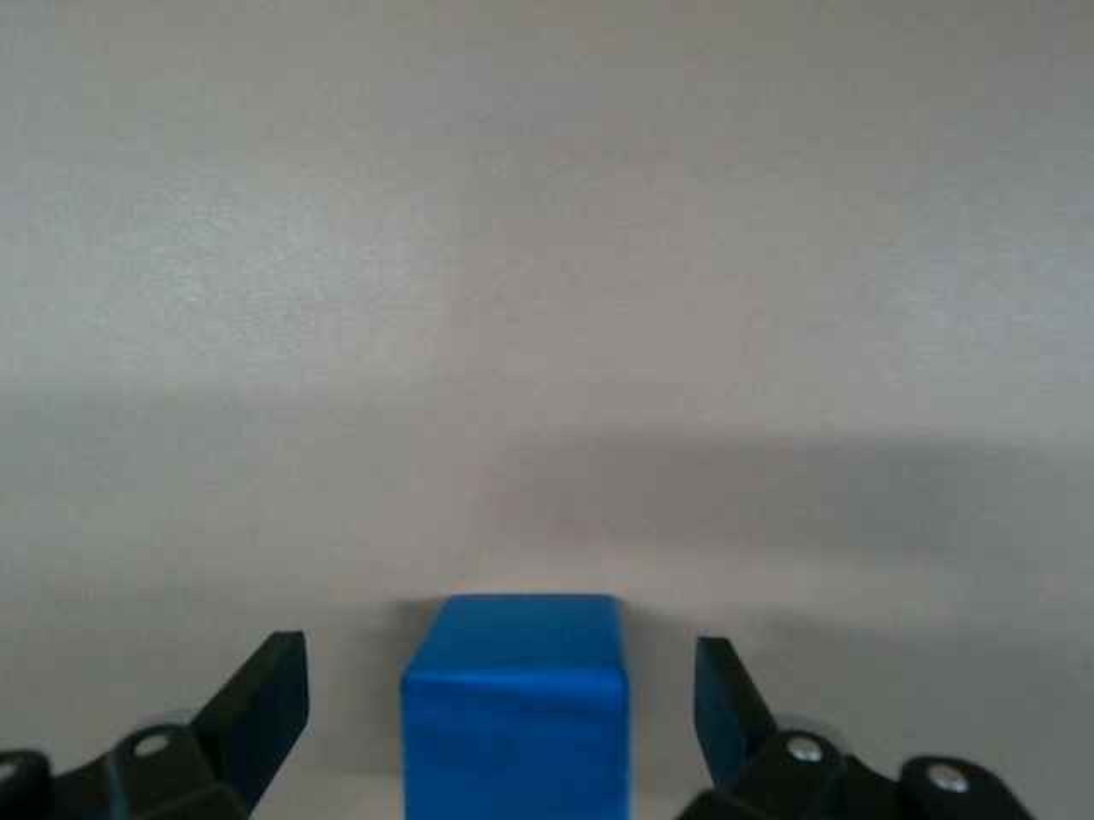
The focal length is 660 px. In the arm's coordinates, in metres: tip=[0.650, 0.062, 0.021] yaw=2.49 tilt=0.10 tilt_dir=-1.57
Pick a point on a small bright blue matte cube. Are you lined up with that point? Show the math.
Small bright blue matte cube: pixel (515, 704)
Where the gripper would land: (507, 653)
Error right in the image ≈ 0.004 m
Error up in the image ≈ -0.002 m
Image right, in the arm's axes = (cos(yaw), sin(yaw)) = (cos(2.49), sin(2.49)) = (-0.795, 0.606)
Image up, in the arm's axes = (-sin(yaw), cos(yaw)) = (-0.606, -0.795)
Move = error right · image right + error up · image up = 0.004 · (-0.795, 0.606) + (-0.002) · (-0.606, -0.795) = (-0.002, 0.004) m
New position = tip + move = (0.650, 0.062) + (-0.002, 0.004) = (0.648, 0.066) m
Length of the move = √((-0.002)² + 0.004²) = 0.004 m
Lined up (within 0.02 m)? 0.004 < 0.02, so yes
